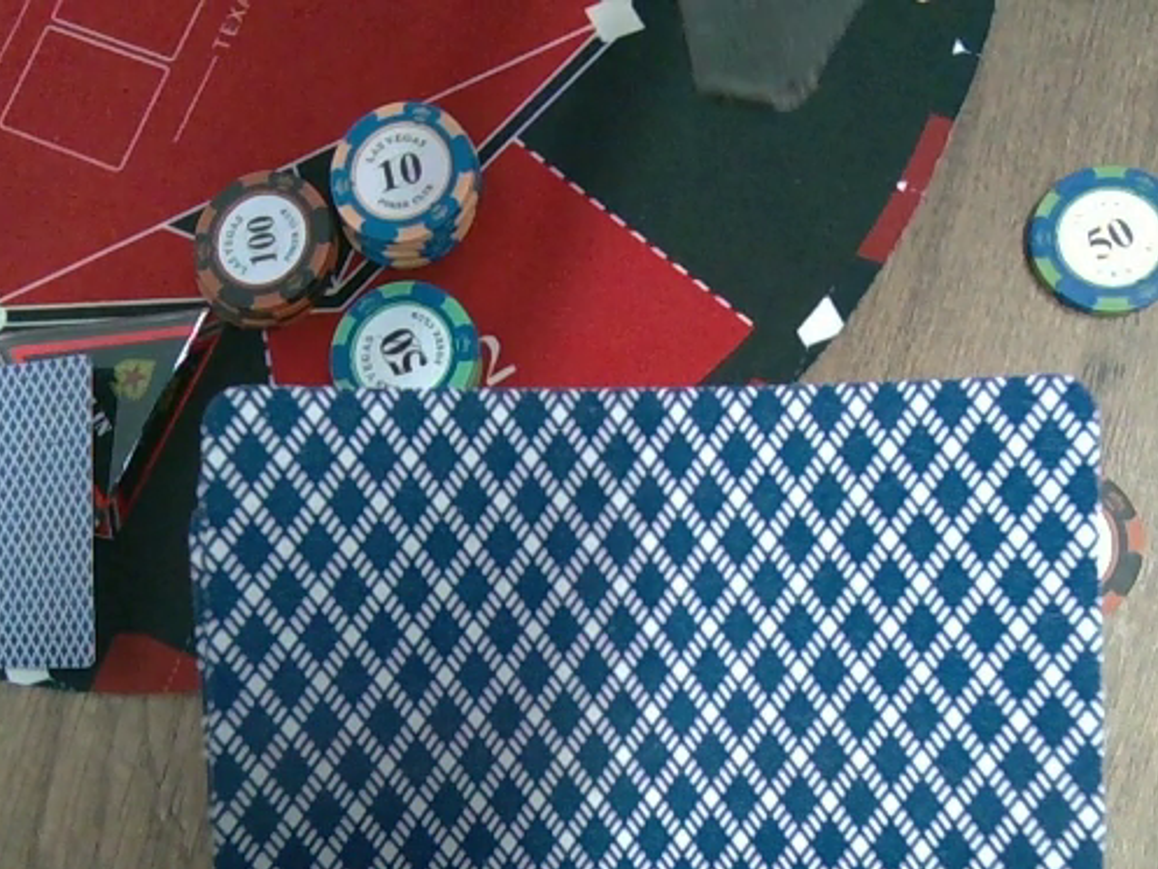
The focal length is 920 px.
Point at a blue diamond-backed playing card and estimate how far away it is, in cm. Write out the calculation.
Location: (653, 728)
Opposite edges: (209, 759), (1101, 746)
Apparent size = √((1101 - 209)² + (759 - 746)²) = 892 px
True size ≈ 6.0 cm
Depth = focal length · true size / apparent size = 920 · 6.0 / 892 = 6.2 cm
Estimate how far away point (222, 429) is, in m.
0.062
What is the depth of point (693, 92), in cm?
25.1
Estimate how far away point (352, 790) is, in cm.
6.2
